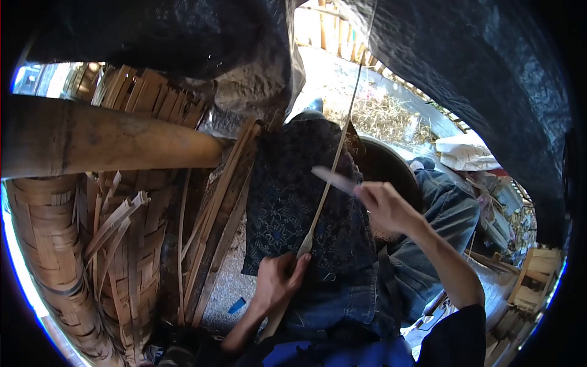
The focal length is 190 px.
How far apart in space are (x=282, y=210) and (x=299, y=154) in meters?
0.107

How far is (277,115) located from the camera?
431 mm

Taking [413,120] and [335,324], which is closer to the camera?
[335,324]

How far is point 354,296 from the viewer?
0.263 m

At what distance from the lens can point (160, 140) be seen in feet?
0.721

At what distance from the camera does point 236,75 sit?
53.1 centimetres

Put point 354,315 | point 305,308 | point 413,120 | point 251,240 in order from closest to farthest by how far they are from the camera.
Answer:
point 354,315
point 305,308
point 251,240
point 413,120

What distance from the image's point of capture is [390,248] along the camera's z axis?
1.278 feet

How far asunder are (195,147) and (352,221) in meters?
0.329

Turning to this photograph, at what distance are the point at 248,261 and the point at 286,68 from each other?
1.472 feet

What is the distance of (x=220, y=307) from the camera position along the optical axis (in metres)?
0.490

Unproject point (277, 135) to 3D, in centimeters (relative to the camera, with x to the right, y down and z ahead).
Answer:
(-2.6, -8.4, 38.7)

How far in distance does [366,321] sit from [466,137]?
1076mm

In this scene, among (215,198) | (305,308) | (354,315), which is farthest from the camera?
(215,198)

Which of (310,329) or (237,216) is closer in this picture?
(310,329)

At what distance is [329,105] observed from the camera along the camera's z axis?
3.131 ft

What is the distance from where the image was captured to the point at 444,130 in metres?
0.849

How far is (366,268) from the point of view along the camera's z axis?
0.334 meters

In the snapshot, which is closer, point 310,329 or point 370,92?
point 310,329

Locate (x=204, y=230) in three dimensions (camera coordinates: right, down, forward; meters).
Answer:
(-0.244, 0.157, 0.479)

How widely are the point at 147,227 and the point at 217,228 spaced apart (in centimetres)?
19.6

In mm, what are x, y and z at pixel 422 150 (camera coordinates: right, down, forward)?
(798, -154, 915)

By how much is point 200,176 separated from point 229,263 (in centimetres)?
27.4
